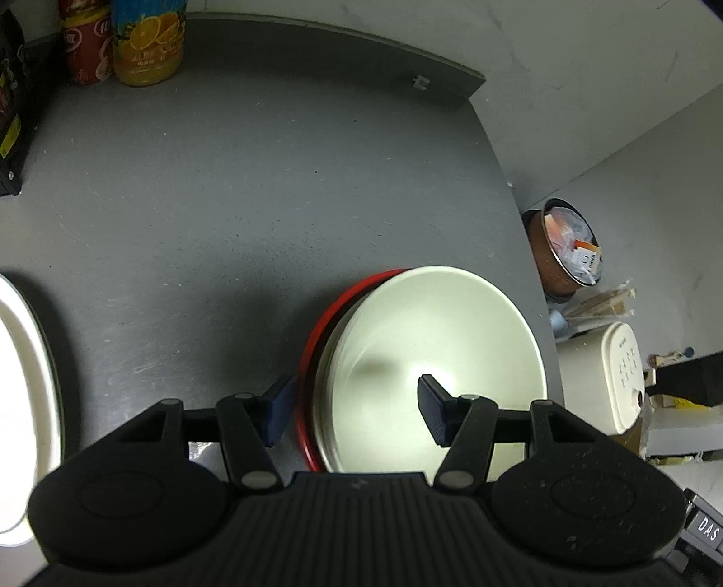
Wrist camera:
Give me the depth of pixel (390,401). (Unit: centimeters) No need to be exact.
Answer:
23 cm from the camera.
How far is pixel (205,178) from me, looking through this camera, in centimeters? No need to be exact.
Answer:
It's 26 cm away.
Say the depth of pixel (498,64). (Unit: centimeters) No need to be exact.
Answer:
Roughly 40 cm from the viewpoint.
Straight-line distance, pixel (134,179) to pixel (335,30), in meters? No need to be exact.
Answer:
Roughly 0.29 m in a straight line.
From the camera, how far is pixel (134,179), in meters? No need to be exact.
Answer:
Somewhere near 0.23 m.
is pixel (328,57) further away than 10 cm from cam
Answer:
Yes
